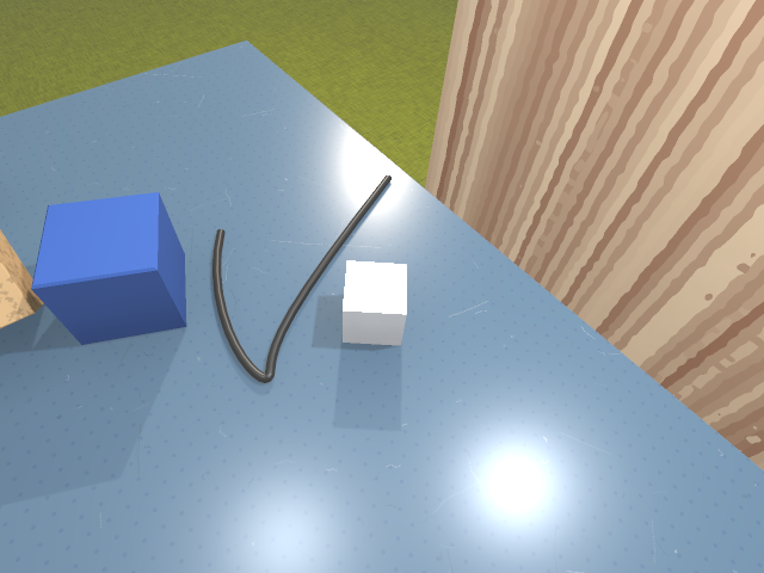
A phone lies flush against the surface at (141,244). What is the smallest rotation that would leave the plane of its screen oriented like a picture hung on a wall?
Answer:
90 deg.
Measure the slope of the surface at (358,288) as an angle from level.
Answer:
0 deg.
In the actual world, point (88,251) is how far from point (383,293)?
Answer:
0.15 meters.
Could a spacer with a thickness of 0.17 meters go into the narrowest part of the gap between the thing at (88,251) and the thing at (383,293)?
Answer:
No.
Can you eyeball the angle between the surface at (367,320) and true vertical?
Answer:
0 deg.
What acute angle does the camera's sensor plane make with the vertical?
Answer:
54 deg.
